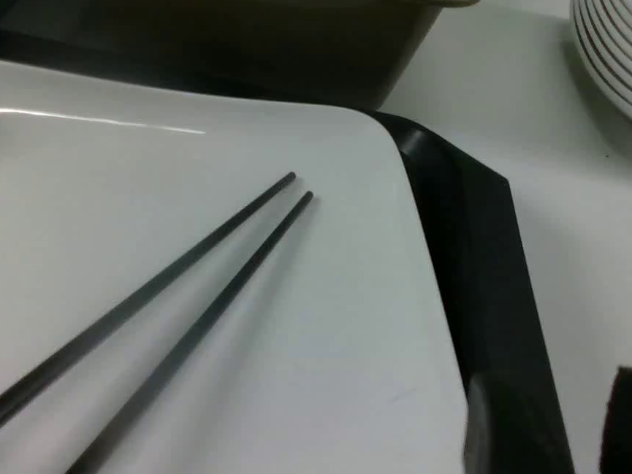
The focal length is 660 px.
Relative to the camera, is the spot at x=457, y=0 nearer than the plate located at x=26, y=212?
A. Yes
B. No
B.
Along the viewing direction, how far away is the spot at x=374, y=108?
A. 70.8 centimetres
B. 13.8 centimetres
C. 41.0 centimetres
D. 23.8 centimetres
C.
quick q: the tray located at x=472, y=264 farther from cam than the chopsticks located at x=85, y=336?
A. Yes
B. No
A.
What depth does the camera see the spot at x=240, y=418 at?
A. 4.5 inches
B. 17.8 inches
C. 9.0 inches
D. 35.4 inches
C.
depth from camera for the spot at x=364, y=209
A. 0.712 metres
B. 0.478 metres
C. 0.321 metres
C.
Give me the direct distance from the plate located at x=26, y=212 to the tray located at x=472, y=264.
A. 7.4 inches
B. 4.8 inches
A.
